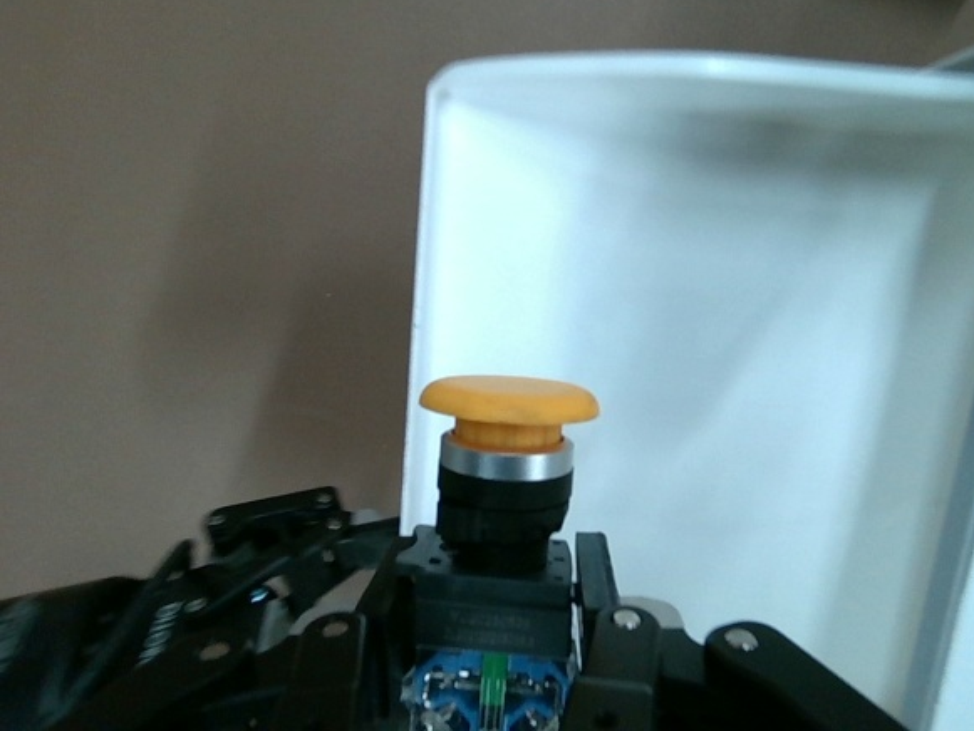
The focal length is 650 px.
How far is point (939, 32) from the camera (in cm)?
39.6
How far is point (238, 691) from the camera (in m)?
0.105
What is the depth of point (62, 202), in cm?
45.6
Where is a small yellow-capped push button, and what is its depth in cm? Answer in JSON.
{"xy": [505, 413], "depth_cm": 12.7}
